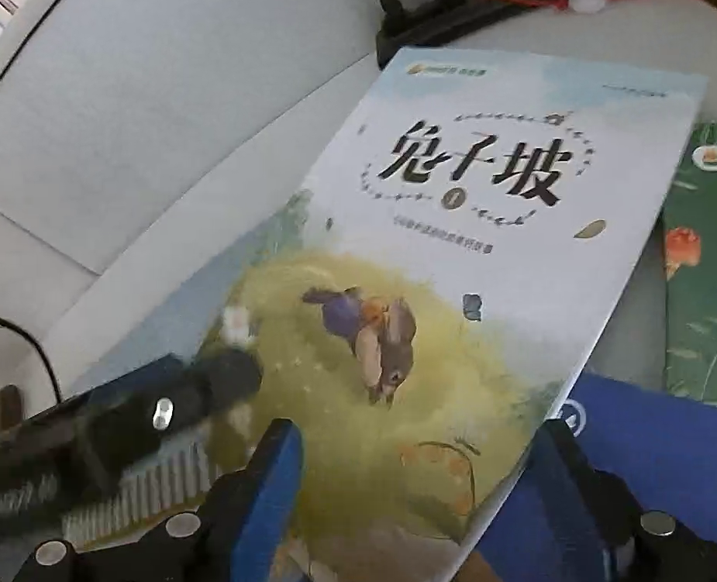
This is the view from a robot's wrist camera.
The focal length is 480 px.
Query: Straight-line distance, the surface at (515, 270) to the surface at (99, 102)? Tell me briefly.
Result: Somewhere around 11.1 inches.
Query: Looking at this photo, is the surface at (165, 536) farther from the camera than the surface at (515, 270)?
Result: no
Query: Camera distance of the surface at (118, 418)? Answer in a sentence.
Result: I'd say 4.4 inches.
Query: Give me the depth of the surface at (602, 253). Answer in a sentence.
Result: The surface at (602, 253) sits about 5.1 inches away.
